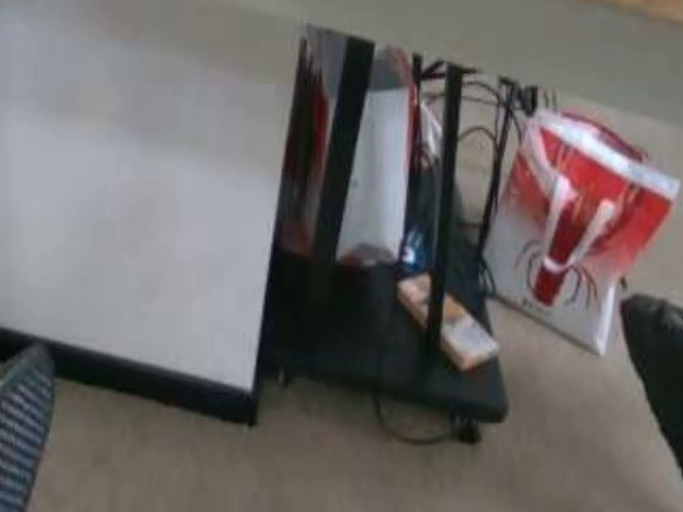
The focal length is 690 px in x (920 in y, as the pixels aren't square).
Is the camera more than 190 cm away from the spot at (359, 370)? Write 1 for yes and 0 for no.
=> 0
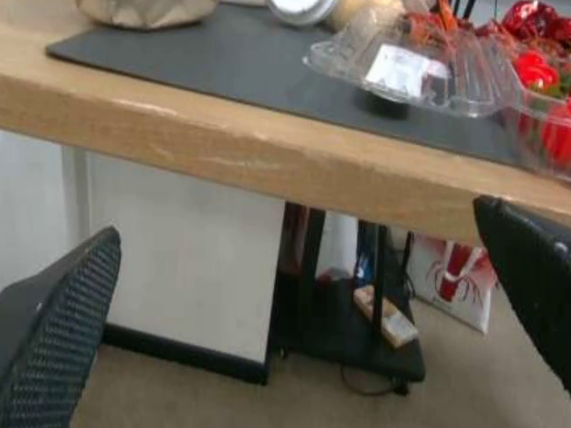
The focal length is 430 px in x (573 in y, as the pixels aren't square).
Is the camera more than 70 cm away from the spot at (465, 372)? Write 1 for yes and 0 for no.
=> 1
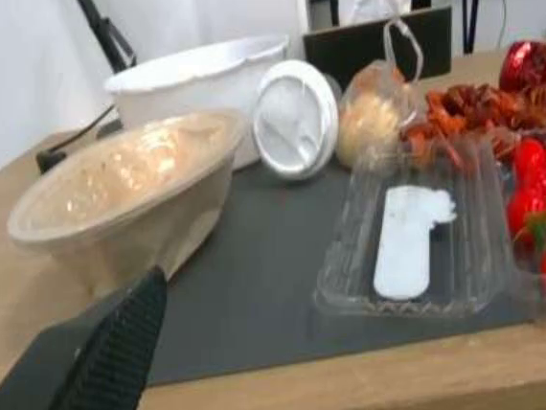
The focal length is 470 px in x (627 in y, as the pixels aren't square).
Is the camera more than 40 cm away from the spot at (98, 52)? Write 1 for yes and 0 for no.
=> 1
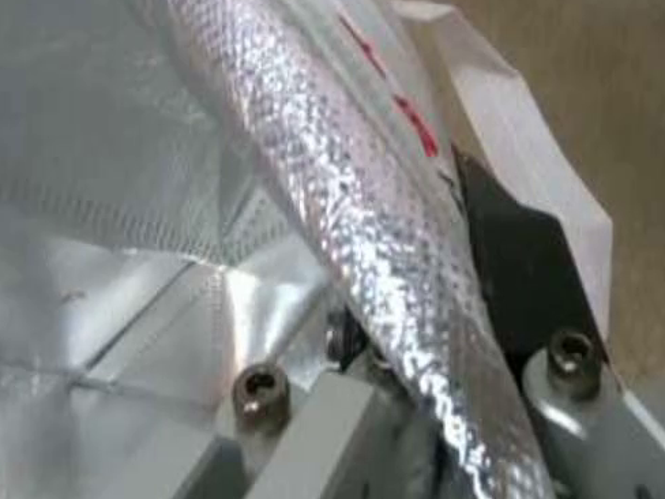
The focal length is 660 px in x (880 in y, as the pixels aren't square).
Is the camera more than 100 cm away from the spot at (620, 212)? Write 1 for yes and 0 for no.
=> 0
